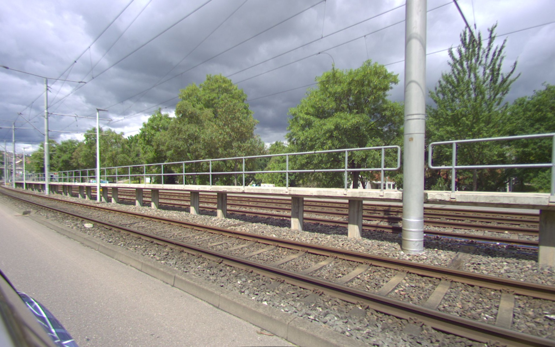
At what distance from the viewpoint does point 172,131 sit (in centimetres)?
3156

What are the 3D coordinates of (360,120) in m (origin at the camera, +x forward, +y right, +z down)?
(24.52, 7.44, -4.28)

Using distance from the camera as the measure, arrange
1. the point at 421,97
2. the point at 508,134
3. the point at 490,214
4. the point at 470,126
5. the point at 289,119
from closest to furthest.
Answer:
the point at 508,134 < the point at 421,97 < the point at 490,214 < the point at 470,126 < the point at 289,119

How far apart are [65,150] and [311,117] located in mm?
67216

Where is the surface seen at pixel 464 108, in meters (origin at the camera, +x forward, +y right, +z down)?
(18.41, 12.19, -4.01)

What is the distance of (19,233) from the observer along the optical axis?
7.81 metres

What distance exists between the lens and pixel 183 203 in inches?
628

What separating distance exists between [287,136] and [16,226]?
23.3 m

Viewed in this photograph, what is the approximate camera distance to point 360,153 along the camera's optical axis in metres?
24.4

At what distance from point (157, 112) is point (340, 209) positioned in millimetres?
32743

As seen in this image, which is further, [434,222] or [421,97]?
[434,222]

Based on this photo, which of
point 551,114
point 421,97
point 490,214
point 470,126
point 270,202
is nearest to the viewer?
point 421,97

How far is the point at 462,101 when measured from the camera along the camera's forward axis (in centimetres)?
1788

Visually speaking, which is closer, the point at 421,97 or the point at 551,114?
the point at 421,97

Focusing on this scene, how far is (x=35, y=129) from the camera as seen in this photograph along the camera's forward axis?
2626 centimetres

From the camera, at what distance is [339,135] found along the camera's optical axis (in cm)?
2469

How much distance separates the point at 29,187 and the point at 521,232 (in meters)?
49.5

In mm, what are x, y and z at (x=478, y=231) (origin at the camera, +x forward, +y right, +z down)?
(7129, 5067, 1419)

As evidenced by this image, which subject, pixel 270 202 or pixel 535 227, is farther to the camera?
pixel 270 202

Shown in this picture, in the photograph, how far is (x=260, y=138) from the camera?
2741 centimetres

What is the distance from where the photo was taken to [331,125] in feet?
78.0

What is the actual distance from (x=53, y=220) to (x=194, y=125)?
22.2 metres

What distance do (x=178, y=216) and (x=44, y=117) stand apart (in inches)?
989
